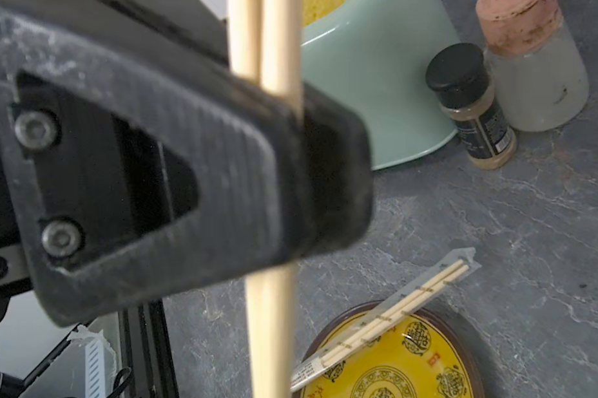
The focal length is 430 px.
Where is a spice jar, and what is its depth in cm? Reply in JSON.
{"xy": [458, 78], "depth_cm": 30.8}
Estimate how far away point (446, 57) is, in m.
0.32
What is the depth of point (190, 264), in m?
0.06
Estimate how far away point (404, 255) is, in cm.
38.4
